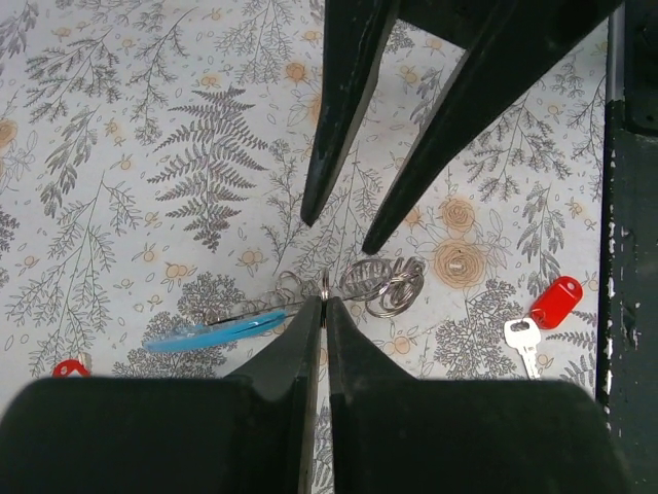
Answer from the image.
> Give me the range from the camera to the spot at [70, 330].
Approximately 29.8 centimetres
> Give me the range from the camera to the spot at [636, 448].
Approximately 26.8 centimetres
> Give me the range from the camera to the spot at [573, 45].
Approximately 8.0 centimetres
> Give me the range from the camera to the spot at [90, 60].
Approximately 37.6 centimetres
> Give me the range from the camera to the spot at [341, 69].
Approximately 9.9 centimetres
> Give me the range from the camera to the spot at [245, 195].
Approximately 33.0 centimetres
